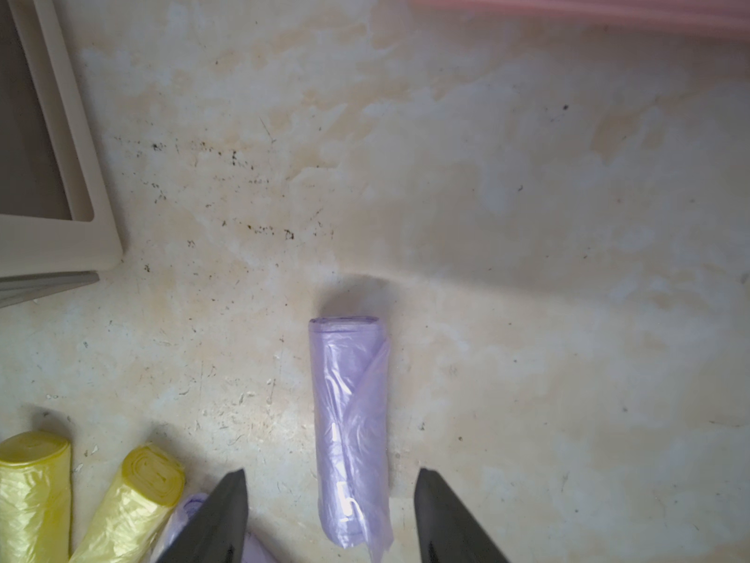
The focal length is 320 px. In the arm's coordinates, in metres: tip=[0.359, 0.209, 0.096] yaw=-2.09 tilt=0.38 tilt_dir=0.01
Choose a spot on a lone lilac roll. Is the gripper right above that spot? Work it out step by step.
Lone lilac roll: at (349, 428)
Where the gripper would land: (357, 403)
Offset right in the image: about -0.003 m
Offset up in the image: about -0.011 m
Image right, in the arm's axes = (cos(yaw), sin(yaw)) = (cos(-2.09), sin(-2.09)) = (-0.496, -0.868)
Image up, in the arm's axes = (-sin(yaw), cos(yaw)) = (0.868, -0.496)
Move = offset right * image right + offset up * image up = -0.003 * (-0.496, -0.868) + (-0.011) * (0.868, -0.496) = (-0.008, 0.008) m
Target = tip + move = (0.359, 0.209) + (-0.008, 0.008) = (0.351, 0.217) m
Length of the move = sqrt((-0.008)^2 + 0.008^2) = 0.011 m
Lined up (within 0.02 m)? 0.011 < 0.02, so yes
